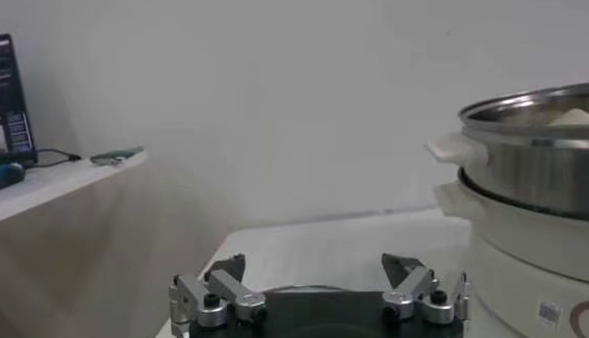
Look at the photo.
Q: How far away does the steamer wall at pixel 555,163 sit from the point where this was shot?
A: ~25.4 centimetres
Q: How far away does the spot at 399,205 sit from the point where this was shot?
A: ~69.1 centimetres
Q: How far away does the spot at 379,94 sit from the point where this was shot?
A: ~64.0 centimetres
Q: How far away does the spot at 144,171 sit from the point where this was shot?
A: ~74.8 centimetres
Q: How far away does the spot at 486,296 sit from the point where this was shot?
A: ~36.1 centimetres
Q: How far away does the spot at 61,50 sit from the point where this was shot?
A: ~70.2 centimetres
